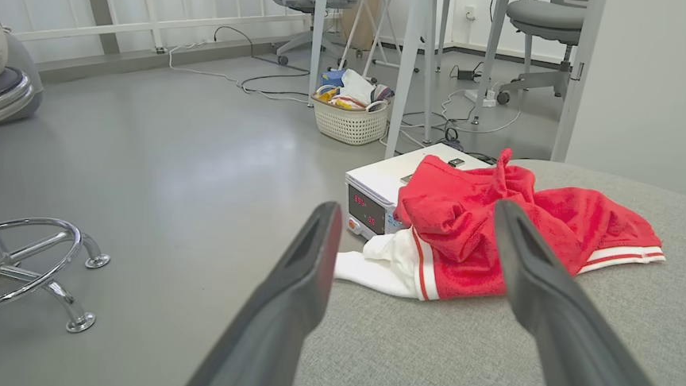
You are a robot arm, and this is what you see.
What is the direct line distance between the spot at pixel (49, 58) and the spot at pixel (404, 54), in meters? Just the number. 2.19
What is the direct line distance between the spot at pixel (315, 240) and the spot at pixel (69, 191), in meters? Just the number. 1.42
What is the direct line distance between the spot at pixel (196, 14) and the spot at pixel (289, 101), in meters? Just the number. 1.18
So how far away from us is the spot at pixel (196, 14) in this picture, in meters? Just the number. 2.67
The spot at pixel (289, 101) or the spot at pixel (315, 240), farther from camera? spot at pixel (289, 101)
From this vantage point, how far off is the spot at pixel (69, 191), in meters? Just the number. 1.26
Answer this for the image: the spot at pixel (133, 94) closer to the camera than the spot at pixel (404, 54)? No.
